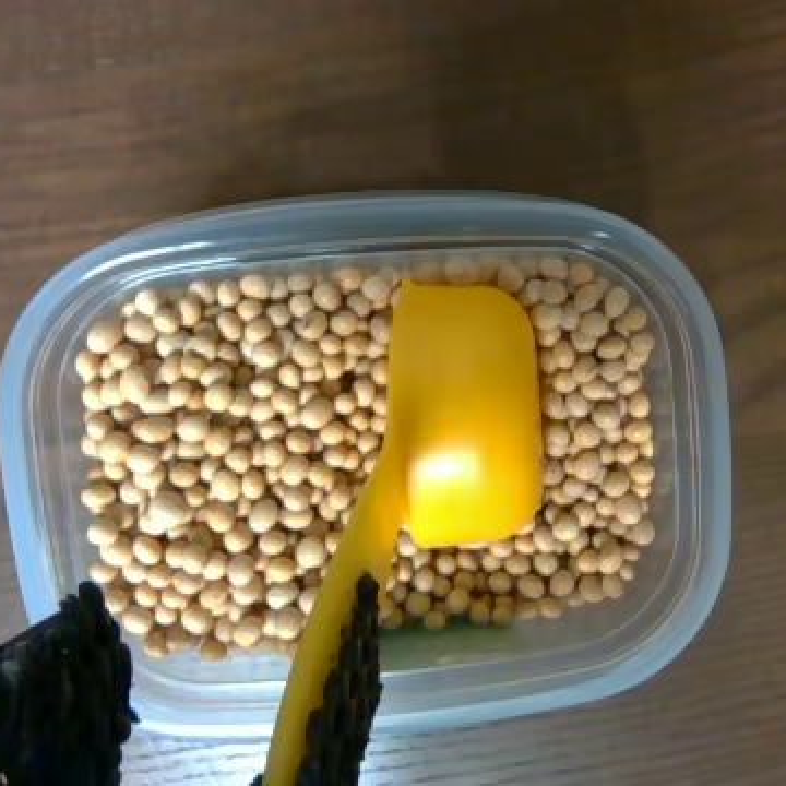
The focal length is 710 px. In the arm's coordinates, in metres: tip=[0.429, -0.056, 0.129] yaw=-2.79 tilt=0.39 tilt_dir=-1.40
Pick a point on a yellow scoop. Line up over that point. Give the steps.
Yellow scoop: at (455, 479)
Spot straight below the gripper: (436, 534)
Error right in the picture ≈ 0.004 m
Error up in the picture ≈ 0.013 m
Picture right, in the arm's axes = (cos(yaw), sin(yaw)) = (cos(-2.79), sin(-2.79)) = (-0.939, -0.344)
Picture up, in the arm's axes = (-sin(yaw), cos(yaw)) = (0.344, -0.939)
Move = error right · picture right + error up · picture up = 0.004 · (-0.939, -0.344) + 0.013 · (0.344, -0.939) = (0.001, -0.014) m
New position = tip + move = (0.429, -0.056) + (0.001, -0.014) = (0.430, -0.070) m
Length of the move = √(0.001² + (-0.014)²) = 0.014 m
Lined up already (within 0.02 m)? 0.014 < 0.02, so yes
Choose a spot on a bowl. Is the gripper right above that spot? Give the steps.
Bowl: at (470, 675)
Spot straight below the gripper: (436, 534)
Error right in the picture ≈ 0.009 m
Error up in the picture ≈ -0.035 m
Picture right, in the arm's axes = (cos(yaw), sin(yaw)) = (cos(-2.79), sin(-2.79)) = (-0.939, -0.344)
Picture up, in the arm's axes = (-sin(yaw), cos(yaw)) = (0.344, -0.939)
Move = error right · picture right + error up · picture up = 0.009 · (-0.939, -0.344) + (-0.035) · (0.344, -0.939) = (-0.020, 0.030) m
New position = tip + move = (0.429, -0.056) + (-0.020, 0.030) = (0.409, -0.026) m
Length of the move = √((-0.020)² + 0.030²) = 0.036 m
Lined up (within 0.02 m)? 0.036 ≥ 0.02, so no
